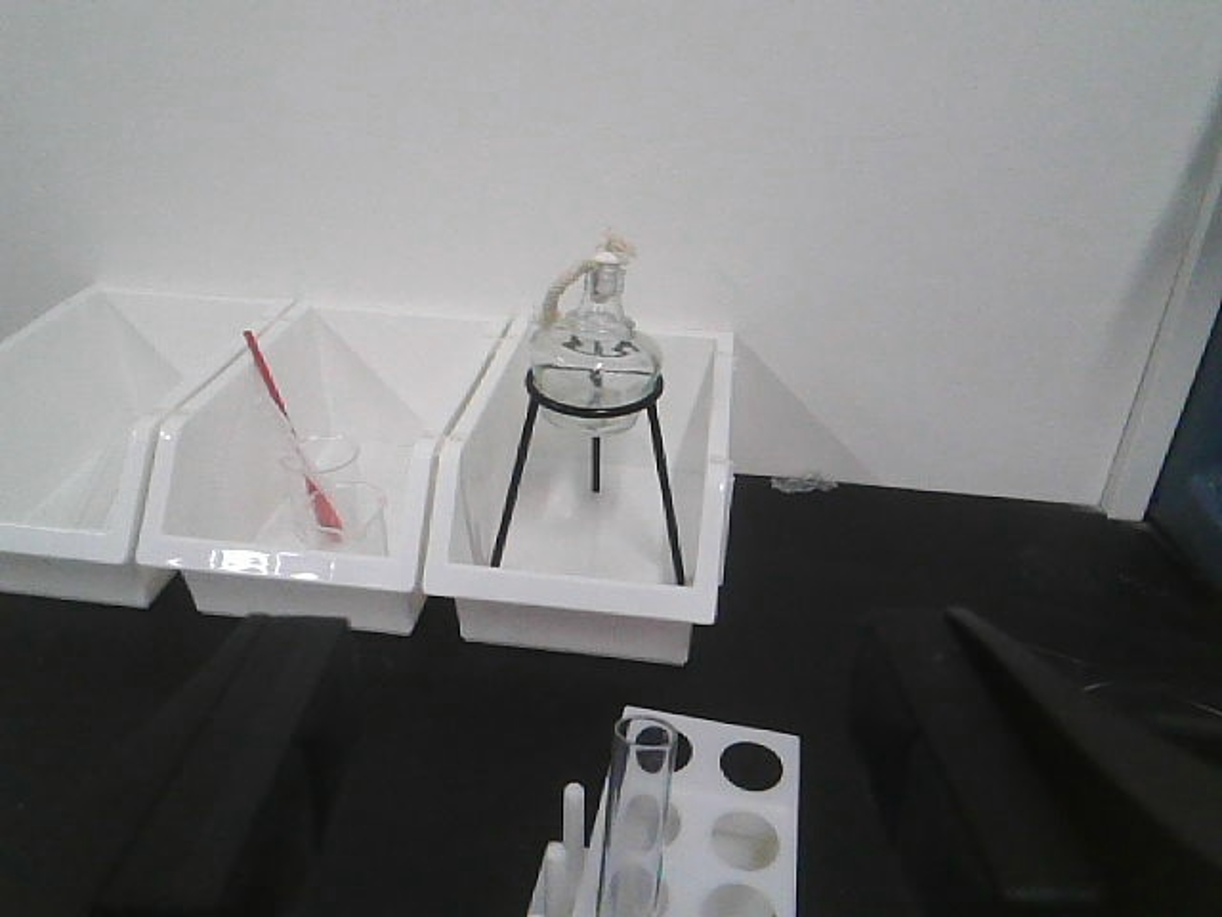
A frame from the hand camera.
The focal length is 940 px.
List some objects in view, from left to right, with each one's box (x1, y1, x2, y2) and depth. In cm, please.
1. white plastic bin: [0, 287, 288, 608], 67.3 cm
2. white plastic bin: [137, 304, 508, 634], 69.9 cm
3. red stick: [242, 331, 344, 531], 62.3 cm
4. clear glass beaker: [281, 436, 386, 556], 62.6 cm
5. white plastic bin: [424, 321, 733, 665], 60.2 cm
6. black metal tripod stand: [491, 373, 685, 585], 53.5 cm
7. white test tube rack: [527, 707, 800, 917], 33.0 cm
8. glass alcohol burner: [531, 252, 661, 436], 52.7 cm
9. clear glass beaker: [596, 716, 678, 917], 33.9 cm

